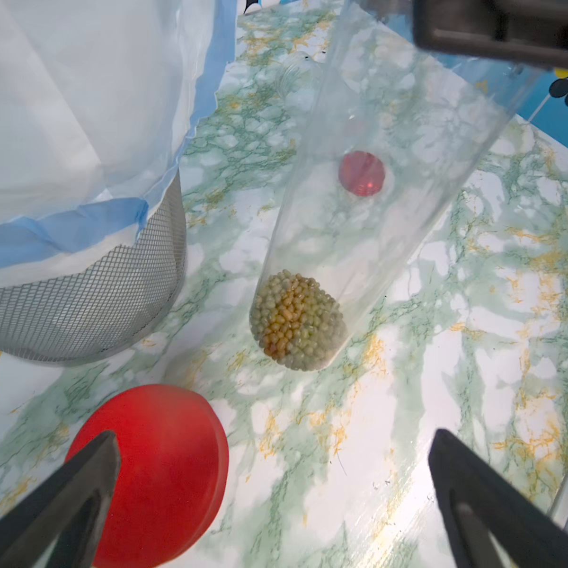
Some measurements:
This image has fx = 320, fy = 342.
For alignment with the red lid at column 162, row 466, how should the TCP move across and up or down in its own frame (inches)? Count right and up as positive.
(-1.8, -1.9)

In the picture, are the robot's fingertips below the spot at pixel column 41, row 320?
yes

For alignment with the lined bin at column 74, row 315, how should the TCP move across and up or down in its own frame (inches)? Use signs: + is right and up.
(-4.9, -1.2)

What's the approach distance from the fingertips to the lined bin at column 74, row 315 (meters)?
0.107

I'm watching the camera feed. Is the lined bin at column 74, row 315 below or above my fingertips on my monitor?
above

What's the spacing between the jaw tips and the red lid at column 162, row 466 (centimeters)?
7.0

